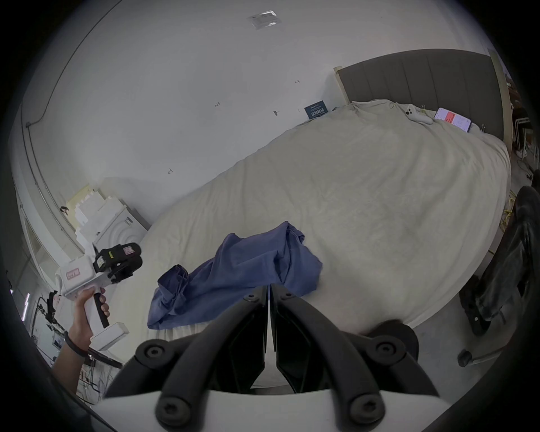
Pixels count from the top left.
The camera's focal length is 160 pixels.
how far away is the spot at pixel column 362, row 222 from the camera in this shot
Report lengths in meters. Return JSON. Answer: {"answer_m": 0.263}
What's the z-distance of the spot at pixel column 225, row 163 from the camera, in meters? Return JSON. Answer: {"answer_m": 1.211}
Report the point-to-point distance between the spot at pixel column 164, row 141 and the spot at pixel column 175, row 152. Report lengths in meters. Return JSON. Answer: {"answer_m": 0.148}
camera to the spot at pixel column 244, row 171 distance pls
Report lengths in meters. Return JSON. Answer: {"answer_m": 0.815}
